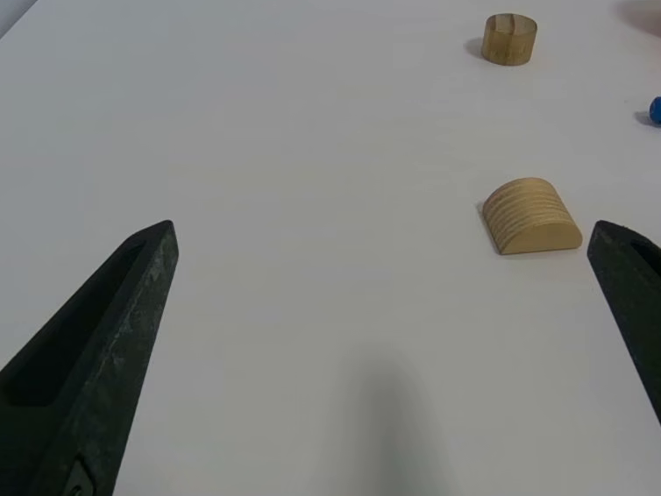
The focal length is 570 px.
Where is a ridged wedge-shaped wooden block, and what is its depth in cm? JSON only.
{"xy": [531, 216], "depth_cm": 23.5}
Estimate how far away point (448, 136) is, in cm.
30.4
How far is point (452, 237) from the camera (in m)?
0.250
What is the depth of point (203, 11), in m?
0.424
